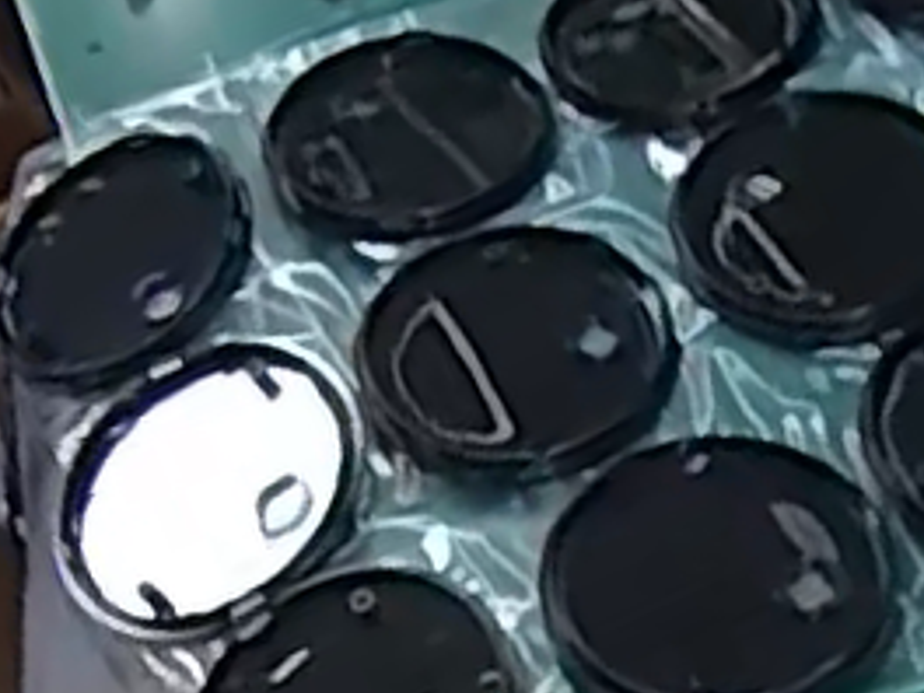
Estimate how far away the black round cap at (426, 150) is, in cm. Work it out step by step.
Endpoints: (262, 137), (556, 137)
Actual size ≈ 8.0 cm
Apparent size = 556 − 262 = 294 px
Focal length ≈ 2050 px
Distance from the camera = focal length × actual size / apparent size = 2050 × 8.0 / 294 = 55.8 cm
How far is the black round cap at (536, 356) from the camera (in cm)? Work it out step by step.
Endpoints: (354, 356), (679, 356)
Actual size ≈ 8.0 cm
Apparent size = 679 − 354 = 325 px
Distance from the camera = focal length × actual size / apparent size = 2050 × 8.0 / 325 = 50.5 cm
